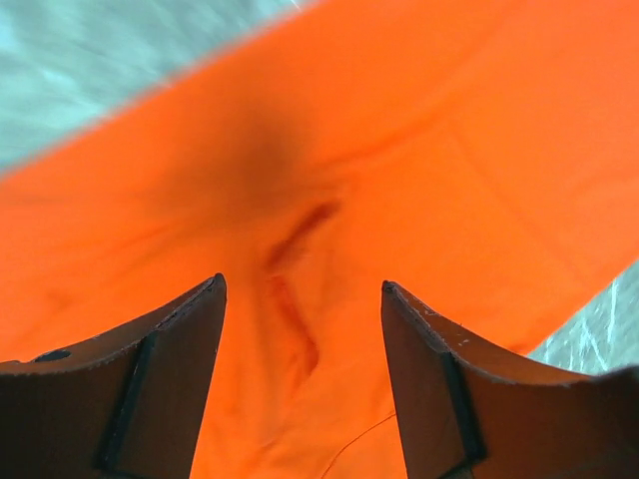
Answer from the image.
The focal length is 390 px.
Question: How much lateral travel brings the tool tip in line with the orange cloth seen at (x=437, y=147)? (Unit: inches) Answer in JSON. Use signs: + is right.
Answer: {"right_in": 3}

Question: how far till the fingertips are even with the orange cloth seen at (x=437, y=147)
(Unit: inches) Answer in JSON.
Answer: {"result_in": 6}

